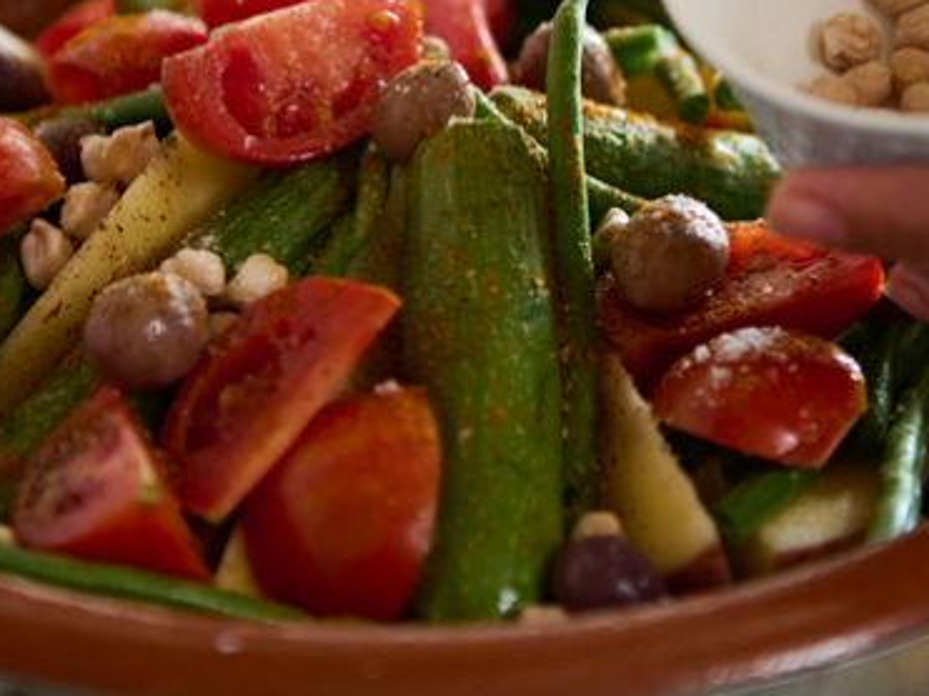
To grasp the green zucchini near (487,366), the gripper must open about 2.4 cm.
As the crow flies, the red tomato wedge near (749,299) to the green bean near (574,251) is 3.0 cm.
